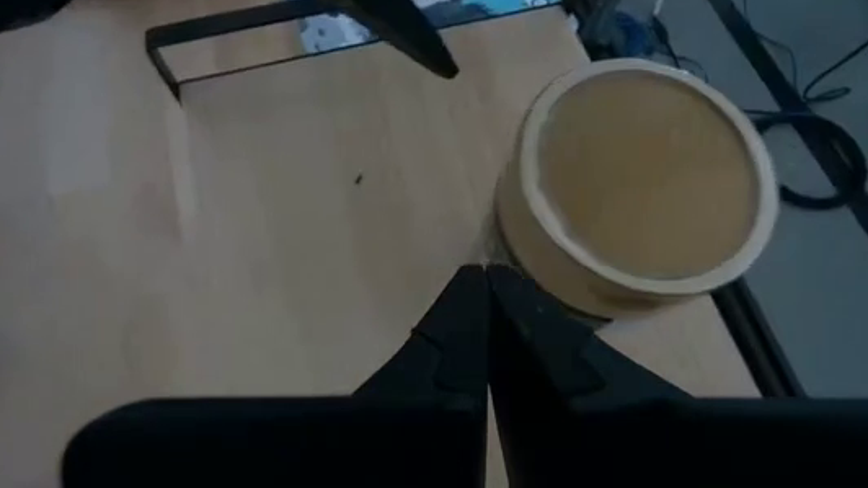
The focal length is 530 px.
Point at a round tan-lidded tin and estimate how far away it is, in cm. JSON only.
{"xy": [638, 193], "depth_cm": 12.1}
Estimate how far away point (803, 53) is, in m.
1.498
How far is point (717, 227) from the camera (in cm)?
11.5
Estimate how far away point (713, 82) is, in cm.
143.5
